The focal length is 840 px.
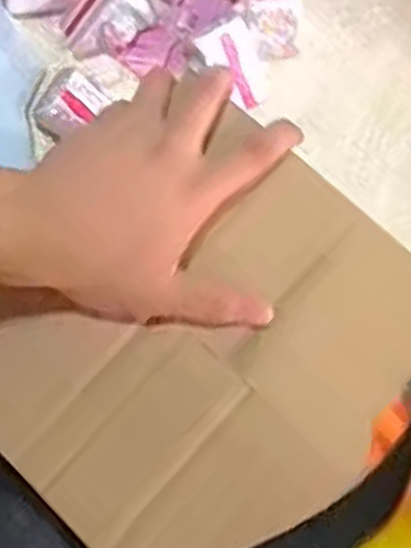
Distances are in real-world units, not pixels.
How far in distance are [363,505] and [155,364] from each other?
16.8 cm

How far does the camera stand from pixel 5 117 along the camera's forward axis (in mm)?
784

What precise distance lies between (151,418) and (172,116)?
0.538 feet

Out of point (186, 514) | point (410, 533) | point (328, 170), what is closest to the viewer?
point (410, 533)

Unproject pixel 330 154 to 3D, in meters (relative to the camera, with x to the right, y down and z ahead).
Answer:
(0.121, -0.116, 0.811)

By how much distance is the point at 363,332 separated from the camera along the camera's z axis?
0.468m

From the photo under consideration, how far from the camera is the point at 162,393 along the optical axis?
1.510 ft

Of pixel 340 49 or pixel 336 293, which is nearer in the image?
pixel 336 293

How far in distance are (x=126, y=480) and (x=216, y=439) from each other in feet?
0.168

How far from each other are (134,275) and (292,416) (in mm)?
113

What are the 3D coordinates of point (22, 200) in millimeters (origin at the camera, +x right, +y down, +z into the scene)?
(-93, -37, 422)

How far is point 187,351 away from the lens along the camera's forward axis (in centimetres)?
46.2

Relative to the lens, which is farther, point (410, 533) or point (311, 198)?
point (311, 198)

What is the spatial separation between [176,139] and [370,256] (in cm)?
12.6

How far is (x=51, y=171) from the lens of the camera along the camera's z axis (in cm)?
43.5

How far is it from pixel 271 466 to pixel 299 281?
0.097 m

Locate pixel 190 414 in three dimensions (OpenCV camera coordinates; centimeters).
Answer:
(-0.8, 7.3, 45.9)

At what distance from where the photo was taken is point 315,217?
47.7 cm

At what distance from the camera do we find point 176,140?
0.456 metres

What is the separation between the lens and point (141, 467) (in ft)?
1.495

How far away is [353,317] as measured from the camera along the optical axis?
470mm

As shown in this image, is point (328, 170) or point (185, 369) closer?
point (185, 369)

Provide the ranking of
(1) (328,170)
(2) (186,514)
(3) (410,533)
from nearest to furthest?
(3) (410,533) → (2) (186,514) → (1) (328,170)
